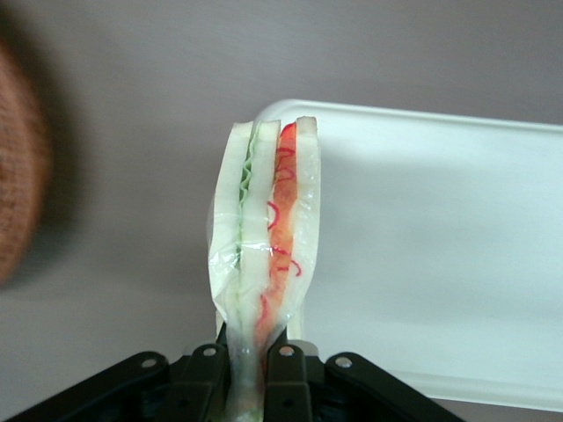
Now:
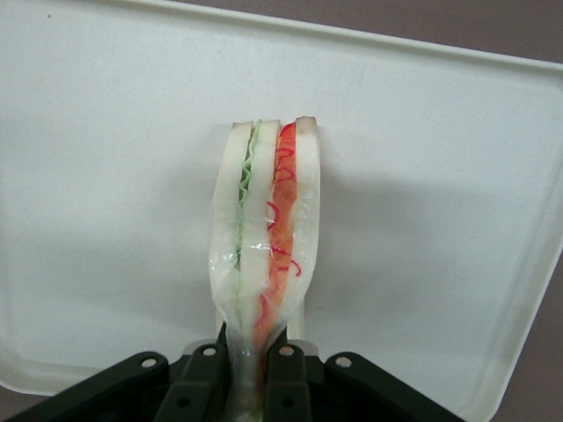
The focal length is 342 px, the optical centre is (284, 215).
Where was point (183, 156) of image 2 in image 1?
[413, 213]
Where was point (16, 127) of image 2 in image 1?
hidden
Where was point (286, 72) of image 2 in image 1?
[499, 153]
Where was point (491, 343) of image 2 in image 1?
out of view
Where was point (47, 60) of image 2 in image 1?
[325, 151]
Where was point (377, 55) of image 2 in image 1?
out of view
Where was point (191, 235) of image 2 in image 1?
[410, 268]
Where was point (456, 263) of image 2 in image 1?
out of view
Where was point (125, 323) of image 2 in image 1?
[350, 331]
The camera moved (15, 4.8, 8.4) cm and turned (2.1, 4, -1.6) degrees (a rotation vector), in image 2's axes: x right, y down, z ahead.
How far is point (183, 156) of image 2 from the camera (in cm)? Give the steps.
Match in image 1: (413, 213)
Lens distortion: small
Without the rotation = (413, 213) rotated by (-2.1, -4, 1.6) degrees = (386, 229)
Parallax in x = 386 - 183 = 203 px
Pixels from centre = 386 - 284 = 102 px
Depth = (focal length * move right - pixels from centre * move ahead) / parallax = (342 * 15 - 102 * 8.4) / 203 = (5130 - 856.8) / 203 = 4273.2 / 203 = 21.1 cm
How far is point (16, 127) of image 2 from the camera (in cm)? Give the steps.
Match in image 1: hidden, so can't triangulate
Depth ≈ 20.2 cm
